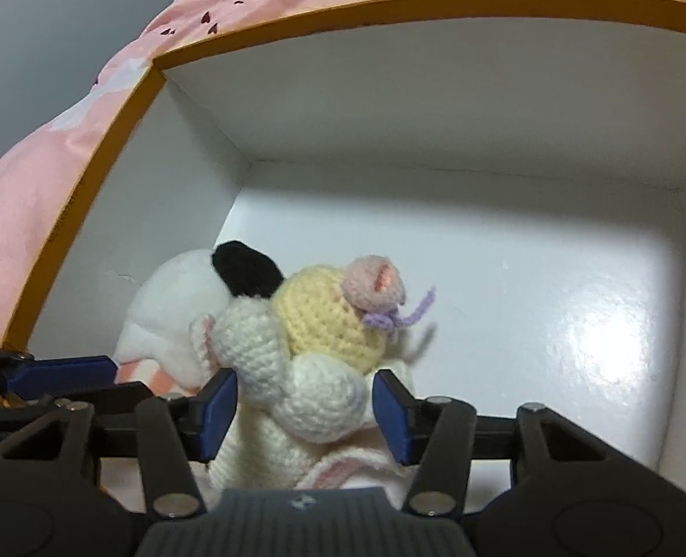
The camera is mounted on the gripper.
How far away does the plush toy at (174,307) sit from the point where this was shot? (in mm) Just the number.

189

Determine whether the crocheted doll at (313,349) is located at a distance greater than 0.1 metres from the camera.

yes

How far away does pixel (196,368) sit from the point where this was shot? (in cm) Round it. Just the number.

19

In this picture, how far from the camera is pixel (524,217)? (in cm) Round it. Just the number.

21

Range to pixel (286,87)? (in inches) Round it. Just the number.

9

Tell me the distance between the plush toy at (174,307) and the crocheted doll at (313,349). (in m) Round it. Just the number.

0.07

